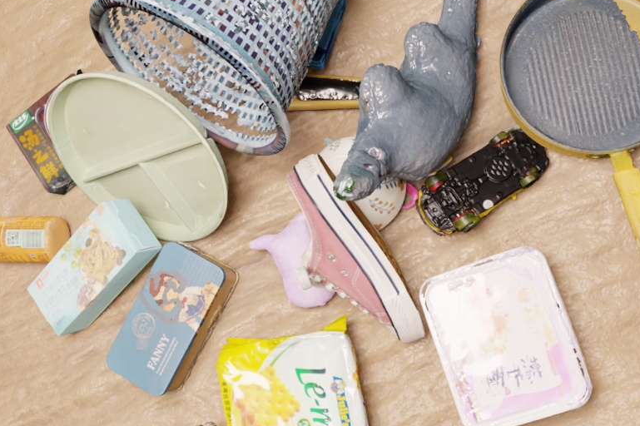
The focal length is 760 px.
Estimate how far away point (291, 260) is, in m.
0.858
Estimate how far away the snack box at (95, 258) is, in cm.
90.4
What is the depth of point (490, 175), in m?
0.812
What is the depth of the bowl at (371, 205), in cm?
84.9
